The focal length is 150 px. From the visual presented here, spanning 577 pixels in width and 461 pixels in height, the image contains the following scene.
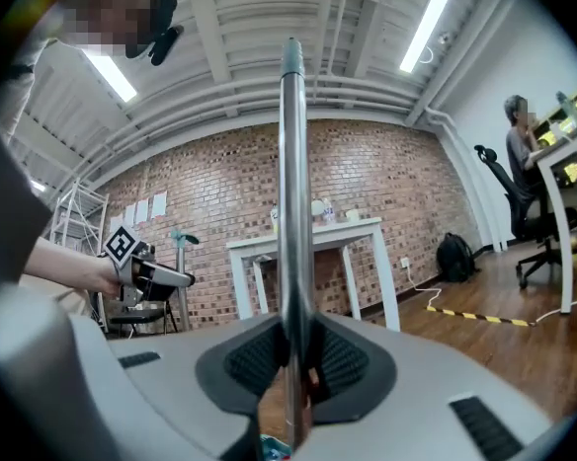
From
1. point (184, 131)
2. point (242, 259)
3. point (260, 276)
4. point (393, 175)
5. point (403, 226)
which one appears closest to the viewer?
point (242, 259)

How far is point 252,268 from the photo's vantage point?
1.289 meters

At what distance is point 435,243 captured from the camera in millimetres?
1321

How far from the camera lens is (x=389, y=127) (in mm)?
1791

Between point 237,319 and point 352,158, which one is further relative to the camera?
point 352,158

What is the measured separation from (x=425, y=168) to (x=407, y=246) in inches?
52.84

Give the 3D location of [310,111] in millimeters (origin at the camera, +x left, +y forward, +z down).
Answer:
(-303, 1824, -1751)

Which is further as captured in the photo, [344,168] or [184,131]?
[184,131]

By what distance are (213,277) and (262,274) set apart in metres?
0.466

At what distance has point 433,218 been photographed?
1399 millimetres

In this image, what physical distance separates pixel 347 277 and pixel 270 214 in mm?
903

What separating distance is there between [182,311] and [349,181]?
5.510 ft

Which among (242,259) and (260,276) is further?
(260,276)

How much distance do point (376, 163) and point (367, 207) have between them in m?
0.678

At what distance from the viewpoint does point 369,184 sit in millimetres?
1492

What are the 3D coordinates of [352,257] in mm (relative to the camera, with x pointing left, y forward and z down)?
(-590, 1294, 248)

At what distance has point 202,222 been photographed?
140.2 cm

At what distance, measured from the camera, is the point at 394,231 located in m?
1.355

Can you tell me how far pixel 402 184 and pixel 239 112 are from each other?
246.7 centimetres

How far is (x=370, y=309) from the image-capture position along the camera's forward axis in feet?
3.829

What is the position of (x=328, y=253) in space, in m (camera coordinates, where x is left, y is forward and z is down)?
(-0.362, 1.305, 0.206)

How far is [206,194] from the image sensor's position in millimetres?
1478

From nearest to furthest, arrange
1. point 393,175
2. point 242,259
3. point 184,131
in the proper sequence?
point 242,259 → point 393,175 → point 184,131
